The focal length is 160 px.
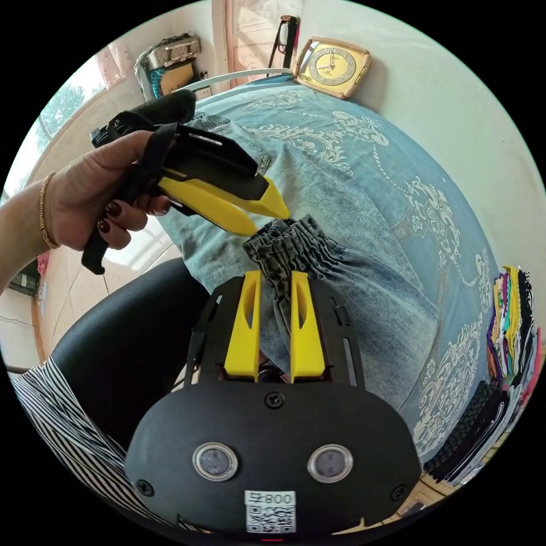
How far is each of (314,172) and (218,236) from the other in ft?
0.70

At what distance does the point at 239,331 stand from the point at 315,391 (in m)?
0.04

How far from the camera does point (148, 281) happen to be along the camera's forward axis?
0.659 ft

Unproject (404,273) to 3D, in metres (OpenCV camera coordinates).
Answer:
(0.244, -0.007, 0.243)

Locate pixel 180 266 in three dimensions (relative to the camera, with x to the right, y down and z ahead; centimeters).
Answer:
(-15.3, -1.7, 23.1)

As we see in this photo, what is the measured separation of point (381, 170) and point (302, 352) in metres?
0.51

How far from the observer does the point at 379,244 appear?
25.2 centimetres

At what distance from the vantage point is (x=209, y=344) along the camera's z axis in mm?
67

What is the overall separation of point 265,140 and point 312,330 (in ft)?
1.28

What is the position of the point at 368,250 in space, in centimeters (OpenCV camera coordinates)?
(16.2, -4.6, 24.5)

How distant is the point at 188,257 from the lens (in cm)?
22.6

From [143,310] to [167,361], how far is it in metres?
0.08

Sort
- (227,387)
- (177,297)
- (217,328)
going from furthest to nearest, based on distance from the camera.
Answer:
(177,297) > (217,328) > (227,387)

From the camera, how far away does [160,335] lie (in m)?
0.19

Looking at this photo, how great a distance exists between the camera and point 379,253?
9.71 inches

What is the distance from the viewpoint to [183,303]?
0.716 feet

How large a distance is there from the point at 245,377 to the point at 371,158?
1.827 feet

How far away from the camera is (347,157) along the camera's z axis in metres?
0.33

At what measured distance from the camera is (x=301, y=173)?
0.872 ft

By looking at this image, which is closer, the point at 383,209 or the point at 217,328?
the point at 217,328

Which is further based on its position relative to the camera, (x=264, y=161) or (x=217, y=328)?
(x=264, y=161)

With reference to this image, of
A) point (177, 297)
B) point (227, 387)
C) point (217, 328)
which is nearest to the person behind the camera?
point (227, 387)

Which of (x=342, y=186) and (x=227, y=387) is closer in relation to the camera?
(x=227, y=387)
